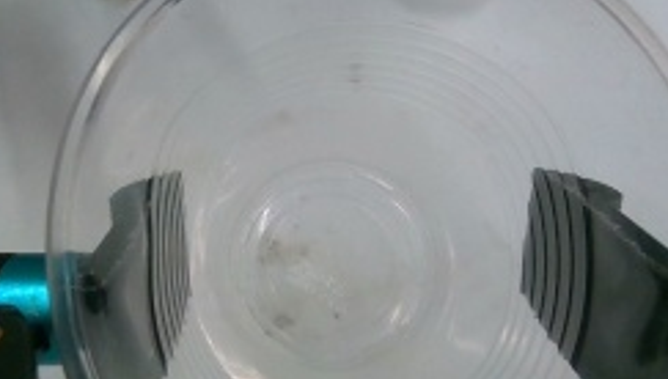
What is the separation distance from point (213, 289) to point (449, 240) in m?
0.06

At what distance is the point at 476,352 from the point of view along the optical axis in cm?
13.3

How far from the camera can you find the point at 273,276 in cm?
13.8

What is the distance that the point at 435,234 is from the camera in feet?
0.49

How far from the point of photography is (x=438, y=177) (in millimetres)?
153

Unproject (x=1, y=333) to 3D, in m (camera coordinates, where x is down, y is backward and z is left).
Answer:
(0.017, -0.066, 0.038)

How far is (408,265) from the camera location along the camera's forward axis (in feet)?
0.47

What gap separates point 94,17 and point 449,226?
28.1 centimetres

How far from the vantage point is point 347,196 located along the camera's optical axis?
5.95 inches

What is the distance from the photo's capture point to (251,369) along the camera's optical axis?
0.425 ft

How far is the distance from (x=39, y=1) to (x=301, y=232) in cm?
29.9

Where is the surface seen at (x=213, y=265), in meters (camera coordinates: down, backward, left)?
(0.017, -0.137, 0.028)

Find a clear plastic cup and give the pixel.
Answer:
(386, 229)

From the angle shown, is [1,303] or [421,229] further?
[421,229]

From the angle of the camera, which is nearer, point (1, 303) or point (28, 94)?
point (1, 303)

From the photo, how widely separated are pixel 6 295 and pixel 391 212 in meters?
0.09

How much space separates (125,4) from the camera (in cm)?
35.2

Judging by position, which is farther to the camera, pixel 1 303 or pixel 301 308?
pixel 301 308
